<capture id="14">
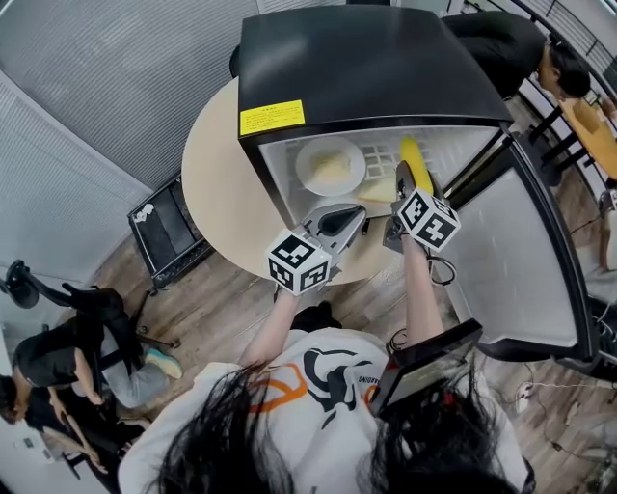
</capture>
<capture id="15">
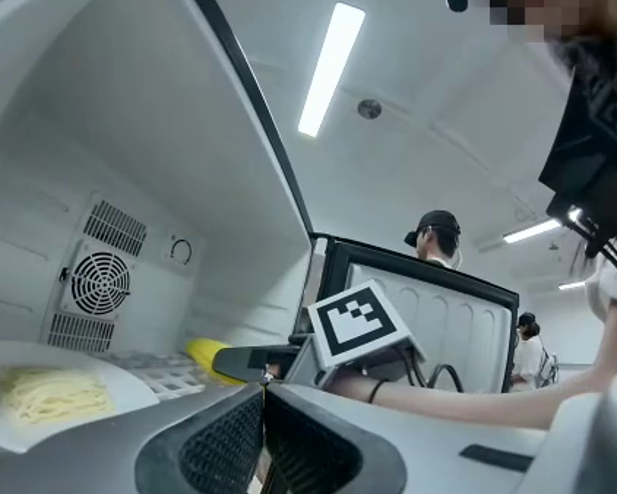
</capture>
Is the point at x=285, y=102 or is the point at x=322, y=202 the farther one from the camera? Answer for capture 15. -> the point at x=322, y=202
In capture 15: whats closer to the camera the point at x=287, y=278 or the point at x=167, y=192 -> the point at x=167, y=192
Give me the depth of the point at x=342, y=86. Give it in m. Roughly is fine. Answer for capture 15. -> about 2.4 m
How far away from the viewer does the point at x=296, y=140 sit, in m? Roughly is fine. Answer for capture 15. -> about 3.1 m
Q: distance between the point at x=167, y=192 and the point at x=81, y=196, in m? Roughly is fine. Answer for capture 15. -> about 0.1 m
